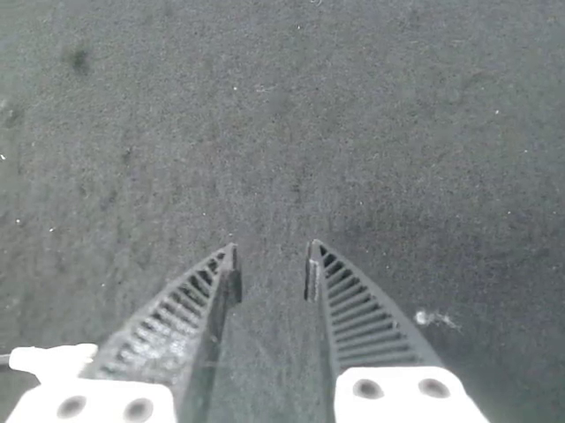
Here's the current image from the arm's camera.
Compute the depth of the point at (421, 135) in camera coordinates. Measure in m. 0.173
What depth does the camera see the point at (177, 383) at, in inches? 3.1
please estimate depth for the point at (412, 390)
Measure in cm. 7.6
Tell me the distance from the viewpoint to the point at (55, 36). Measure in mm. 253
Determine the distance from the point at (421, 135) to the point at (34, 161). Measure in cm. 20.5
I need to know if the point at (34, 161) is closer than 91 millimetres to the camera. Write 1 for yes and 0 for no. 0
